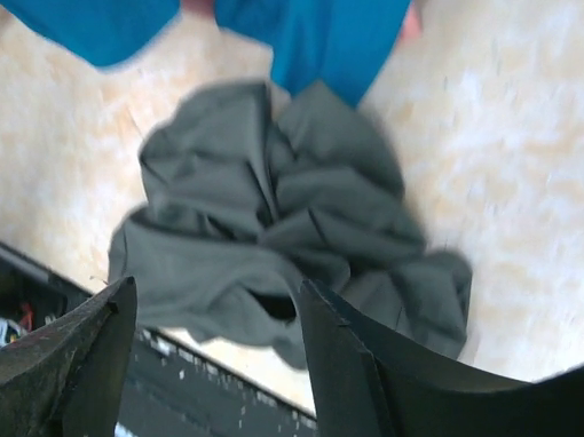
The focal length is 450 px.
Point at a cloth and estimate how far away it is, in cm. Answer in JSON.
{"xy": [260, 206], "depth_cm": 37.5}
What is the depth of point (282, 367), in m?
0.42
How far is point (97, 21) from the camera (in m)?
0.26
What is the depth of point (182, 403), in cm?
47.3
